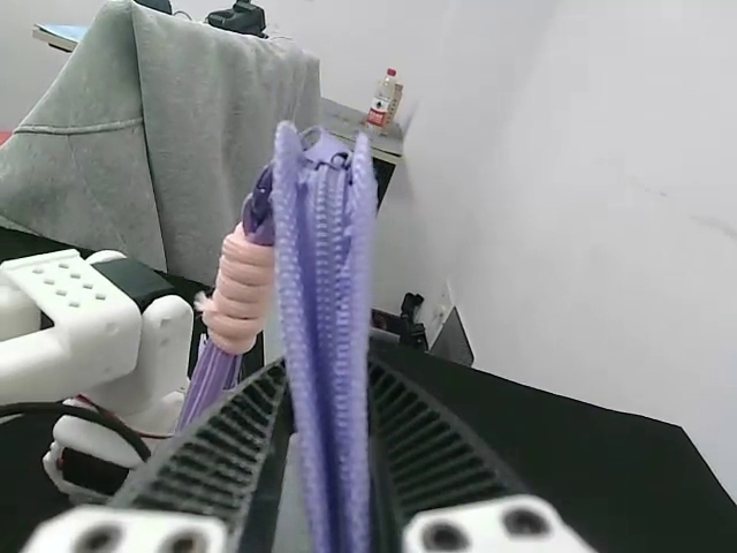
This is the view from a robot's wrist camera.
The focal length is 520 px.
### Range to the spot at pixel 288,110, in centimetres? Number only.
68.3

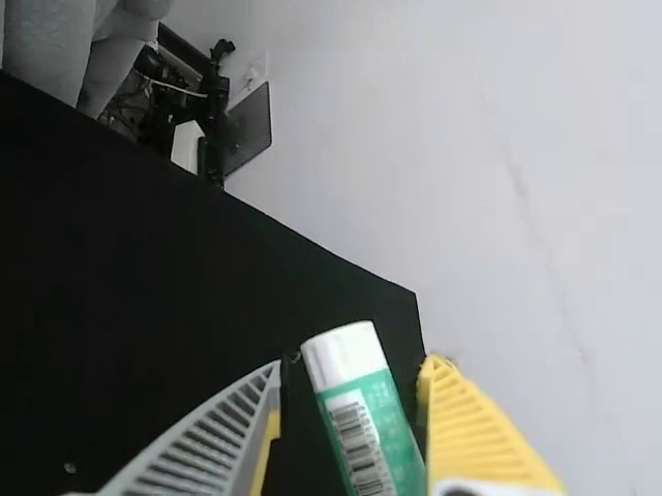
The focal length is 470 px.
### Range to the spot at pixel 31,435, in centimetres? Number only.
30.8

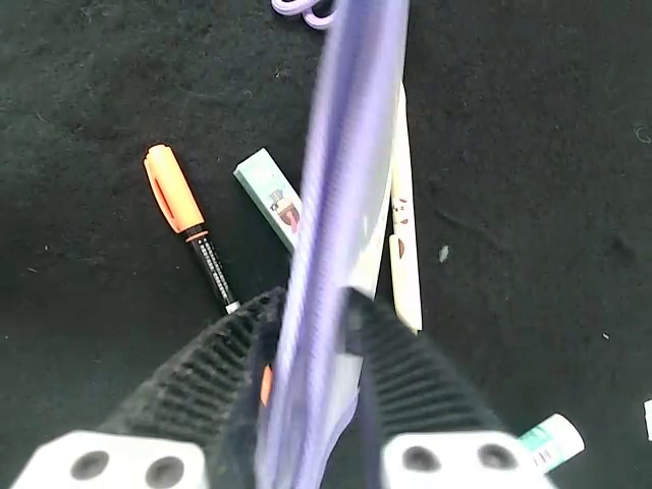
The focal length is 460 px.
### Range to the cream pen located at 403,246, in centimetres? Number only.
24.0

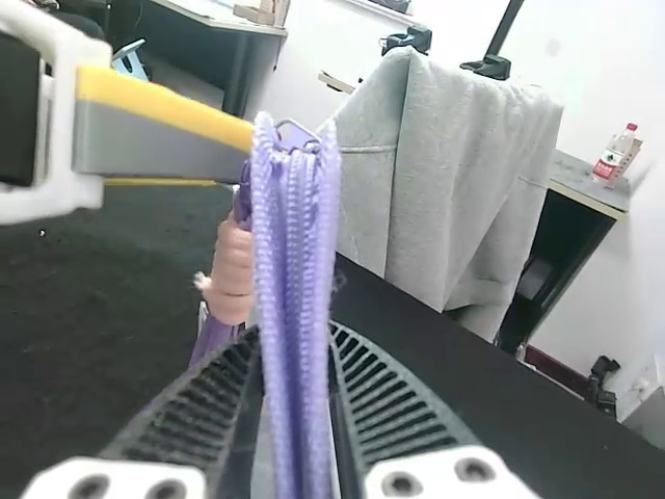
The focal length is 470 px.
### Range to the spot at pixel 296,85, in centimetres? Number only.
212.8

